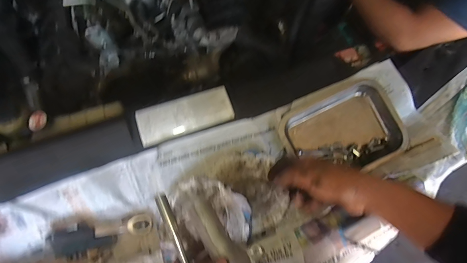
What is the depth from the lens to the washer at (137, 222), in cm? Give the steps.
Edge pixels: (126, 224), (152, 224)
Physical size across the line of sight ≈ 5.6 cm
Apparent size = 152 − 126 = 26 px
Focal length ≈ 280 px
Depth = focal length × physical size / apparent size = 280 × 5.6 / 26 = 60.3 cm
